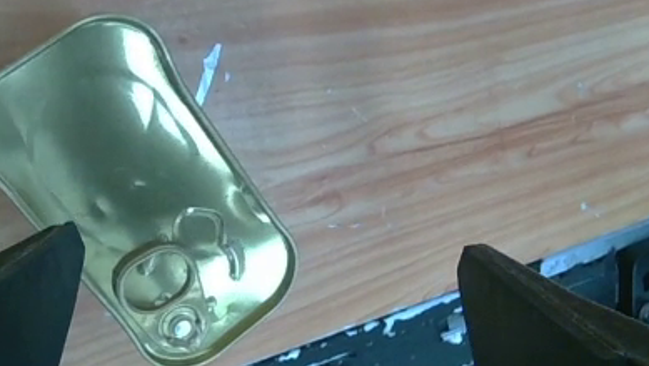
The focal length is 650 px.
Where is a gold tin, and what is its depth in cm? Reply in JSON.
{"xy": [90, 132], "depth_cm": 16.9}
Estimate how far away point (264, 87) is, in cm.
23.8
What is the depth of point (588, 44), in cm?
29.7
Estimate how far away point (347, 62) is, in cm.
24.9
